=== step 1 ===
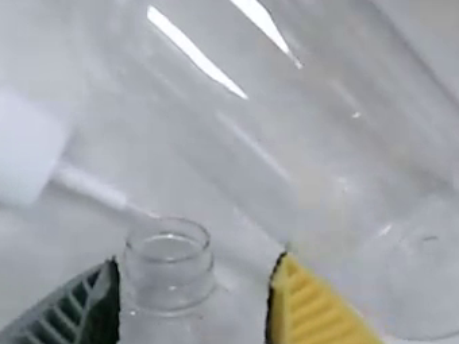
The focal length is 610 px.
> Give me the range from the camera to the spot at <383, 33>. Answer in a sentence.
The picture puts the spot at <383, 33> at a depth of 14.4 cm.
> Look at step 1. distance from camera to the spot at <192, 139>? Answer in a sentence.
Along the camera's viewing axis, the spot at <192, 139> is 14.5 cm out.
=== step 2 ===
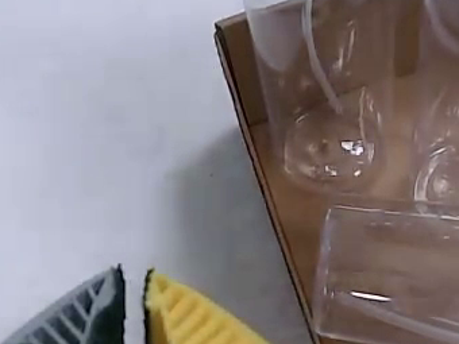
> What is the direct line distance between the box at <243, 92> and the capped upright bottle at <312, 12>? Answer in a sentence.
The vector from the box at <243, 92> to the capped upright bottle at <312, 12> has a length of 7.6 cm.
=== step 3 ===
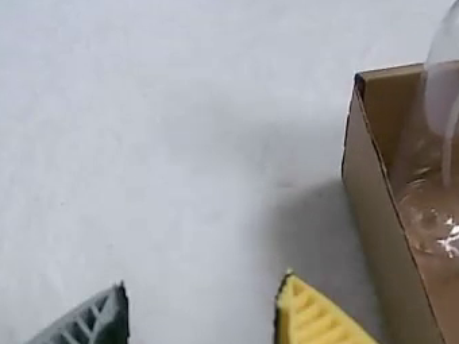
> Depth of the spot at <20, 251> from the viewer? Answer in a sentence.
The estimated depth of the spot at <20, 251> from the camera is 24.2 cm.
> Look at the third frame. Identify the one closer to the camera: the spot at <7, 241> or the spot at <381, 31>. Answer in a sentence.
Comparing the spot at <7, 241> with the spot at <381, 31>, the nearer to the camera is the spot at <7, 241>.
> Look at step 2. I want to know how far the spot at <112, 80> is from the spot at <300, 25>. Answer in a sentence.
The segment joining the spot at <112, 80> and the spot at <300, 25> has a length of 16.5 cm.
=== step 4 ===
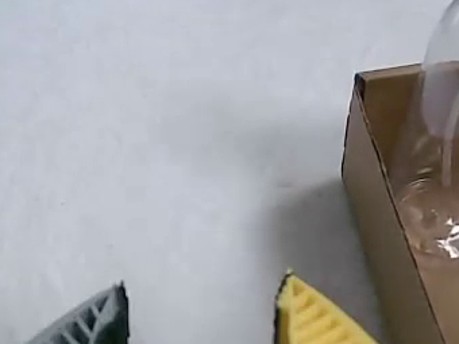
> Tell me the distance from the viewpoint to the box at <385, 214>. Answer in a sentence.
The distance from the camera to the box at <385, 214> is 19.6 cm.
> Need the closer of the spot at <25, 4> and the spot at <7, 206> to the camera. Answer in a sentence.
In this photo, of the spot at <25, 4> and the spot at <7, 206>, the one closer to the camera is the spot at <7, 206>.
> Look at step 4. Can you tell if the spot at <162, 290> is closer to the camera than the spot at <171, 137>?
yes
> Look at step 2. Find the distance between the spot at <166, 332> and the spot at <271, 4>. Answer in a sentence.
Taking depth into account, the spot at <166, 332> and the spot at <271, 4> are 9.5 cm apart.
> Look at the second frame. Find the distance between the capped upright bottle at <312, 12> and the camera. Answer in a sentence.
As far as I can tell, the capped upright bottle at <312, 12> is 16.4 cm from the camera.
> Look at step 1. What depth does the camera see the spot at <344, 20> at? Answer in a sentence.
Relative to the camera, the spot at <344, 20> sits at a depth of 14.2 cm.
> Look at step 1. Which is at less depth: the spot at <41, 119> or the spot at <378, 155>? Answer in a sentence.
Between the spot at <41, 119> and the spot at <378, 155>, the lens is nearest to the spot at <41, 119>.
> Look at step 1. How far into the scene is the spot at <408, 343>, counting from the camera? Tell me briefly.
The spot at <408, 343> is at a depth of 17.5 cm.
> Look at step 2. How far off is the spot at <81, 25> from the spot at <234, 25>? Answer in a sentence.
As the crow flies, the spot at <234, 25> to the spot at <81, 25> is 15.8 cm.
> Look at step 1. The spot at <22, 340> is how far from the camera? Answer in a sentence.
From the lens, the spot at <22, 340> is about 10.0 cm away.
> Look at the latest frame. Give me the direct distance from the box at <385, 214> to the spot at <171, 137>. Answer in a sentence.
In the real scene, the box at <385, 214> and the spot at <171, 137> are separated by 11.7 cm, point to point.
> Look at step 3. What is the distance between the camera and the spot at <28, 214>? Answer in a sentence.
The distance from the camera to the spot at <28, 214> is 25.4 cm.
